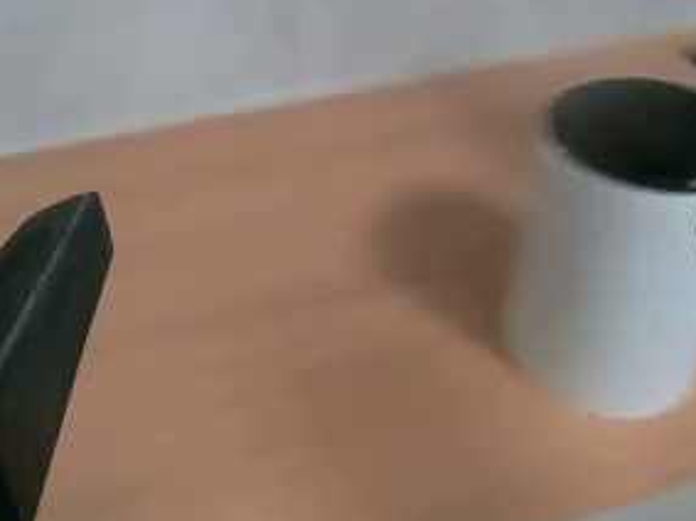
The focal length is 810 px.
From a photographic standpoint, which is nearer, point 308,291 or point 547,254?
point 547,254

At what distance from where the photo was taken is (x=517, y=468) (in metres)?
0.515

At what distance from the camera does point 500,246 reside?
2.211 ft

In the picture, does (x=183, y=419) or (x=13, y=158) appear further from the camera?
(x=13, y=158)

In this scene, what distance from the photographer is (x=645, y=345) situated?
1.604 ft

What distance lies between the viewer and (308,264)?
665 mm

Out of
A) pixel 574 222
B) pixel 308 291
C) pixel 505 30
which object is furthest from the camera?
pixel 505 30

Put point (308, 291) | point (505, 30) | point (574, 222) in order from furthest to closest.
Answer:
point (505, 30) → point (308, 291) → point (574, 222)

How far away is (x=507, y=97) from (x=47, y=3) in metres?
0.473

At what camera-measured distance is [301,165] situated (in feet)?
2.530

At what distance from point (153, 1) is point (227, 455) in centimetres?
47.5

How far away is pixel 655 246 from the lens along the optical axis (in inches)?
17.07

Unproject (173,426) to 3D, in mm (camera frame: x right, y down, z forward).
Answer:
(-118, 111, 543)

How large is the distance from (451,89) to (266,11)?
0.216 meters

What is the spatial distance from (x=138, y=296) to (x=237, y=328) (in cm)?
8.9

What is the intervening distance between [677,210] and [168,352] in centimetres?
36.3

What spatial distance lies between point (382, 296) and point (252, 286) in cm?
10.5

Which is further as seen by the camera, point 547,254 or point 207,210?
point 207,210

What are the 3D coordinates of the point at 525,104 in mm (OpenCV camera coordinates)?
(188, -167, 851)

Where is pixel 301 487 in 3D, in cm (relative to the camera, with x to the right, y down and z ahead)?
(-2.9, 14.2, 50.6)

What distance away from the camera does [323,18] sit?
0.865 m

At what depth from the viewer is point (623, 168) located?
1.480ft

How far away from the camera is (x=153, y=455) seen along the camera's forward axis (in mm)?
527
